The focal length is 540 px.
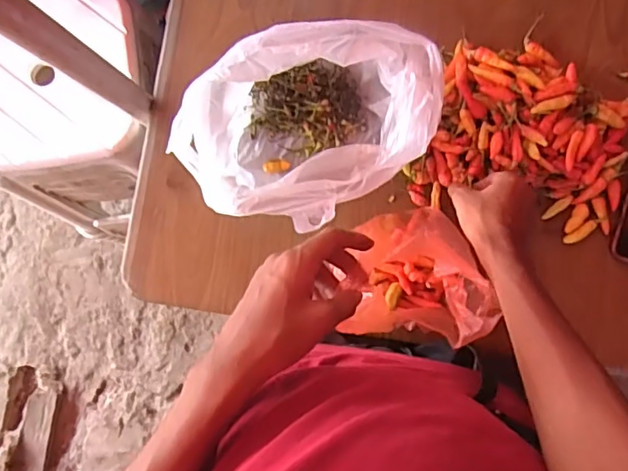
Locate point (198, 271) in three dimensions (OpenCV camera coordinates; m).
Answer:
(-0.139, 0.043, 0.649)

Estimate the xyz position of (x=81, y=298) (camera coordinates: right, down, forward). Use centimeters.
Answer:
(-61.0, 16.5, 142.4)

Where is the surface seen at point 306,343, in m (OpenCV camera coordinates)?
(-0.005, 0.073, 0.365)

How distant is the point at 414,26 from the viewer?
647 millimetres

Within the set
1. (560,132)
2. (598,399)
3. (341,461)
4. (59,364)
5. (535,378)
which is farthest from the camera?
(59,364)

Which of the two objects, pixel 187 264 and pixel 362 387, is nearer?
pixel 362 387

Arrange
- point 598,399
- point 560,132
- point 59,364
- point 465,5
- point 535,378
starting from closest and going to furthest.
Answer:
point 598,399, point 535,378, point 560,132, point 465,5, point 59,364

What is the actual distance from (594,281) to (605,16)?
31.0 cm

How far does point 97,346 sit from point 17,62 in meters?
0.83

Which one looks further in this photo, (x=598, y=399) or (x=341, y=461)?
(x=598, y=399)

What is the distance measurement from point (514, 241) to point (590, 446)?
19.8 centimetres

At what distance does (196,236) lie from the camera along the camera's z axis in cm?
65.1

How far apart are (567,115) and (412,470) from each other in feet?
1.47

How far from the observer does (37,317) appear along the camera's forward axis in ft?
4.65

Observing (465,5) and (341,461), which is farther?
(465,5)

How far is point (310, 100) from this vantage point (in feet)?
2.07

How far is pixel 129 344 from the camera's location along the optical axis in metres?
1.41

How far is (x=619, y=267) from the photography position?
0.60m

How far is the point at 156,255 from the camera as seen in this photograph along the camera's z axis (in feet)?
2.17

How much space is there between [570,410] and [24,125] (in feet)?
2.61

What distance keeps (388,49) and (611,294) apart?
1.205 feet

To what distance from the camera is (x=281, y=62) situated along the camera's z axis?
523 mm

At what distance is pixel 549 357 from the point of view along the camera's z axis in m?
0.40
